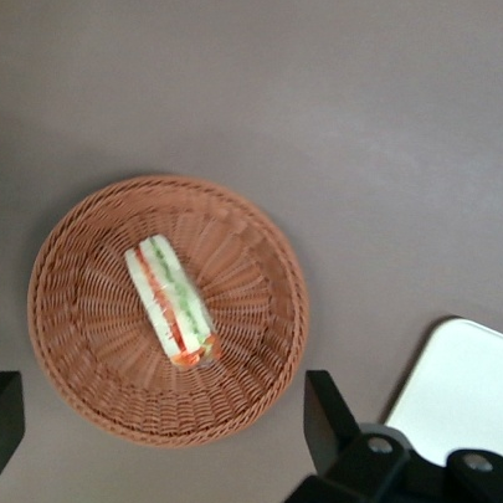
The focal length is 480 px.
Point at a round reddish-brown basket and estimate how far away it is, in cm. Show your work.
Pixel: (82, 322)
Edges: (27, 311), (307, 311)
Size in pixels = 307 - 27 = 280 px
Real size ≈ 29.0 cm
Depth = focal length × real size / size in pixels = 480 × 29.0 / 280 = 49.7 cm
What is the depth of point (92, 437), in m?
0.584
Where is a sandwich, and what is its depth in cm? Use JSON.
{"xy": [172, 303], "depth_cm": 45.7}
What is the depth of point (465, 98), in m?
0.513
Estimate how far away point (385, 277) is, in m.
0.544
